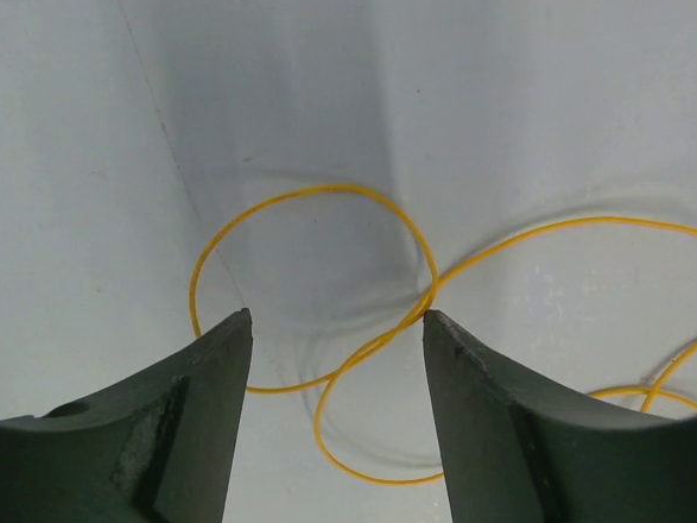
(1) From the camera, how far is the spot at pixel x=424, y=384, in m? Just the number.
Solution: 0.174
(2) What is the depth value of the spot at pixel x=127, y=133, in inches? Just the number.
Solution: 5.8
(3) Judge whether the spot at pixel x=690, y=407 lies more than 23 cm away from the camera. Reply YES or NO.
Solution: NO
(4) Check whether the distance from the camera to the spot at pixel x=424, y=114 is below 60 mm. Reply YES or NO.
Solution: NO
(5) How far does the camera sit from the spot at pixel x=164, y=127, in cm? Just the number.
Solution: 14.6
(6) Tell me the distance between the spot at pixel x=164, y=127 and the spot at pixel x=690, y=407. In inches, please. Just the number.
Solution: 8.2
